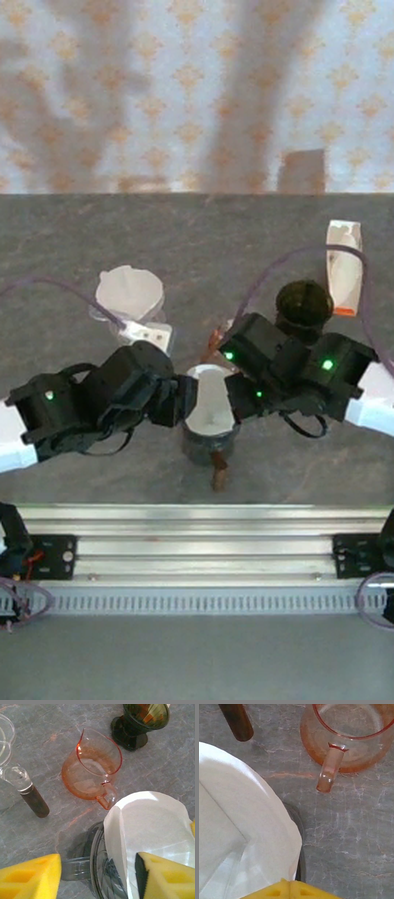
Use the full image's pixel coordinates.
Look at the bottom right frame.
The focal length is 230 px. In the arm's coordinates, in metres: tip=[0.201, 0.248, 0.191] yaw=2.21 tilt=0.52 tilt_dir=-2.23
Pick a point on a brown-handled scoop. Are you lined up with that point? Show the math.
Brown-handled scoop: pixel (233, 714)
Going straight down, the gripper lands at: (314, 843)
Gap right in the image ≈ -0.074 m
Gap up in the image ≈ 0.131 m
Image right, in the arm's axes = (cos(yaw), sin(yaw)) = (cos(2.21), sin(2.21)) = (-0.597, 0.803)
Image up, in the arm's axes = (-sin(yaw), cos(yaw)) = (-0.803, -0.597)
Move = gap right × image right + gap up × image up = -0.074 × (-0.597, 0.803) + 0.131 × (-0.803, -0.597) = (-0.061, -0.138) m
Target = tip + move = (0.201, 0.248) + (-0.061, -0.138) = (0.140, 0.110) m
Length of the move = √((-0.061)² + (-0.138)²) = 0.151 m
Lined up (within 0.02 m)? 0.151 ≥ 0.02, so no
